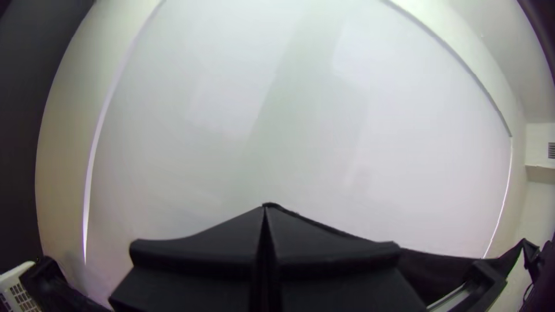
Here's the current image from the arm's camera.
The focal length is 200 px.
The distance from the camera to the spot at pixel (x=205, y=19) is 0.460 meters.
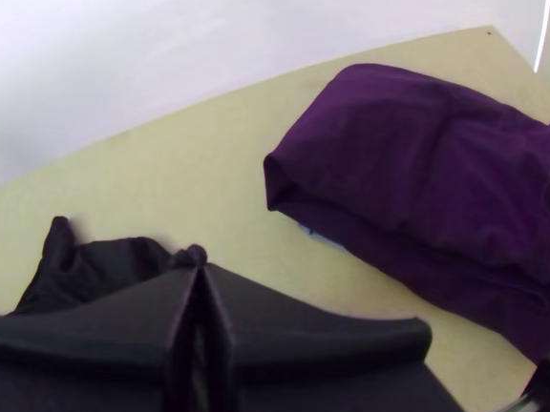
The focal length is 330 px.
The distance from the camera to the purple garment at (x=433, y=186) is 0.236 meters.
